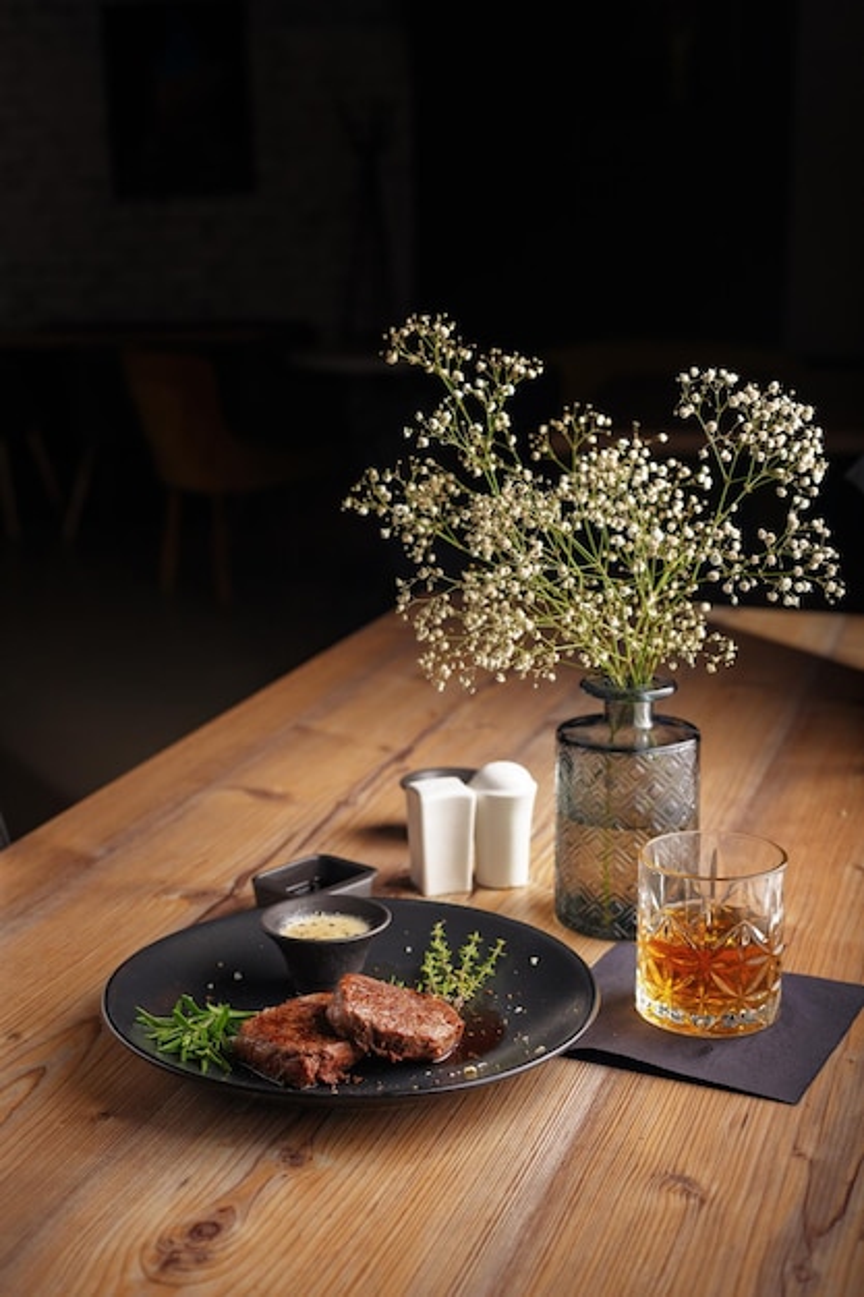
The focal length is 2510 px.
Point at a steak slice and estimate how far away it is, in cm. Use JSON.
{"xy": [394, 1020], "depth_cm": 131.3}
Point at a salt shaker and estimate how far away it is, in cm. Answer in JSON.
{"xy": [502, 823], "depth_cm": 157.4}
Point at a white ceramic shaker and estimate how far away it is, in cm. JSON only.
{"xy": [440, 833], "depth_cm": 157.0}
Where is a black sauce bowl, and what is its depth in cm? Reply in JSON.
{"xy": [324, 949], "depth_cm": 137.3}
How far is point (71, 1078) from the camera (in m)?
1.333
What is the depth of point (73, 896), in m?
1.568
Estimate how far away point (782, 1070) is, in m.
1.336
